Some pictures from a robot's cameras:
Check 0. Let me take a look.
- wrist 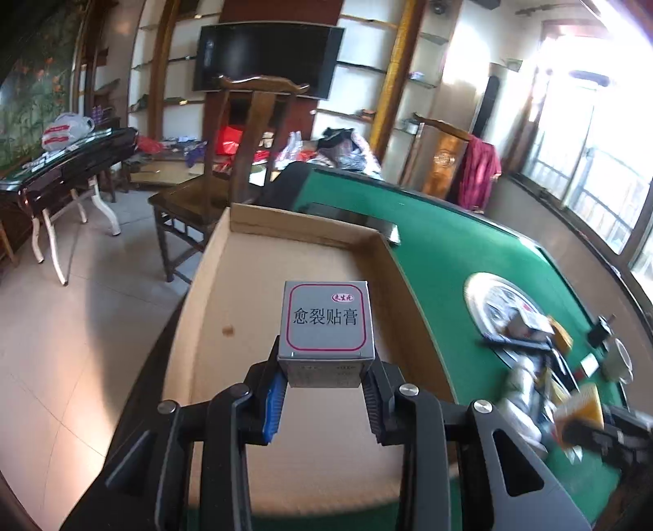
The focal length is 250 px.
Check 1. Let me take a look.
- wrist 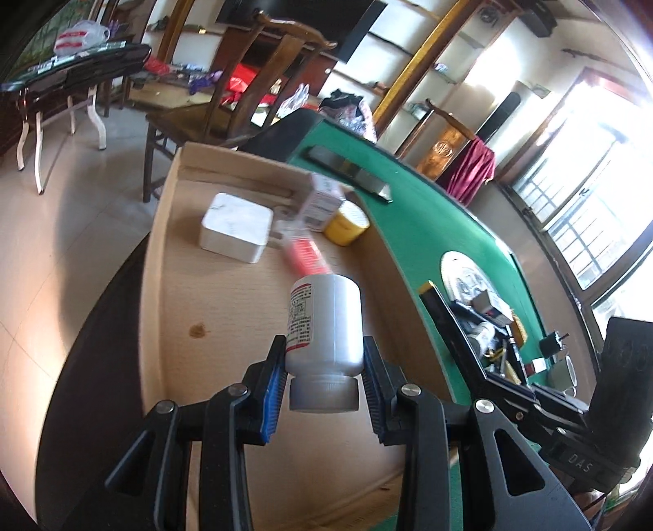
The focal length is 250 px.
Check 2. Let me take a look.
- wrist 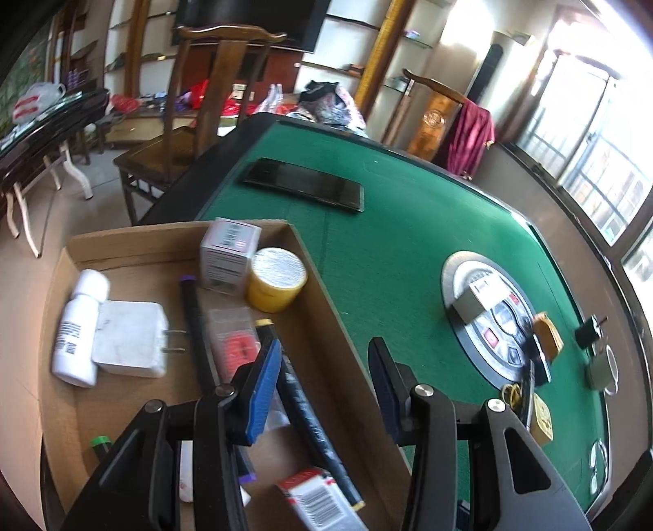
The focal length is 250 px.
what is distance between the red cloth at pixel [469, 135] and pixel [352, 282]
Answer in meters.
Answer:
1.1 m.
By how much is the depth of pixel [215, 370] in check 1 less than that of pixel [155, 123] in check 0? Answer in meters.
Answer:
1.6 m.
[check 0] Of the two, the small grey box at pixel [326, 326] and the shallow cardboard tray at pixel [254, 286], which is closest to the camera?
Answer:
The small grey box.
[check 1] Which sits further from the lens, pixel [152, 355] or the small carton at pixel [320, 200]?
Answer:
The small carton at pixel [320, 200].
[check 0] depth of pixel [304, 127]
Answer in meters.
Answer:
1.9 m.
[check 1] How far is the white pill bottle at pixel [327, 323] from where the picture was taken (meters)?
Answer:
0.1 m.
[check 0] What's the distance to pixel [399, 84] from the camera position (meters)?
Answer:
1.5 m.
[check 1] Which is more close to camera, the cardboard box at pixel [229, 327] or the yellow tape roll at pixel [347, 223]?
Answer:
The cardboard box.
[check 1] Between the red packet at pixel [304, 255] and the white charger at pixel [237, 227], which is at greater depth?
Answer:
The red packet.
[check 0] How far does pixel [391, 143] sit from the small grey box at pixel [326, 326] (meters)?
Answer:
2.2 m.
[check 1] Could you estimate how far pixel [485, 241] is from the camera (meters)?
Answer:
0.6 m.
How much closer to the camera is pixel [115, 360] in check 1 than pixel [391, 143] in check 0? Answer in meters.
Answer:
1.8 m.
